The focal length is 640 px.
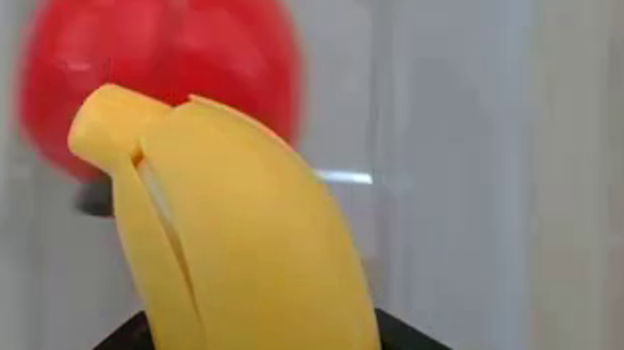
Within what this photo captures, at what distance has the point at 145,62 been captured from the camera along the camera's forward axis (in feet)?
0.352

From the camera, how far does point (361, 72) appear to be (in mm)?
168

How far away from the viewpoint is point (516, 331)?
0.163m

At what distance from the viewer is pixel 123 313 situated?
0.157 m

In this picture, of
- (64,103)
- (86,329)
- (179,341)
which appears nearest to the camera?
(179,341)

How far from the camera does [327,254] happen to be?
82mm

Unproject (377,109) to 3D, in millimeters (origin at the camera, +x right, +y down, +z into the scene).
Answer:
(15, -16, 167)

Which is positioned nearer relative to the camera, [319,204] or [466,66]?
[319,204]

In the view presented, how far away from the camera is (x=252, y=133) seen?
87mm

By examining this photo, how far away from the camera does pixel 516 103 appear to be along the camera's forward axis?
0.170 m

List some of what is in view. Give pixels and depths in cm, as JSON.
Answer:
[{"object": "yellow banana", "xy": [252, 263], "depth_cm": 7.8}]

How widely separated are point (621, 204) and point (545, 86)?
0.034 meters

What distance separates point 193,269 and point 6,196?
104 millimetres

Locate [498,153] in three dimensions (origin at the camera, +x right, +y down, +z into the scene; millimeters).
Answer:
(44, -5, 168)

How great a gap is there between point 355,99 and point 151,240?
0.096 meters

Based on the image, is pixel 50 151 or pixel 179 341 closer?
pixel 179 341

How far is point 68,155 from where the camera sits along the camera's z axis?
0.113m

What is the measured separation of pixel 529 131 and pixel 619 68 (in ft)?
0.084
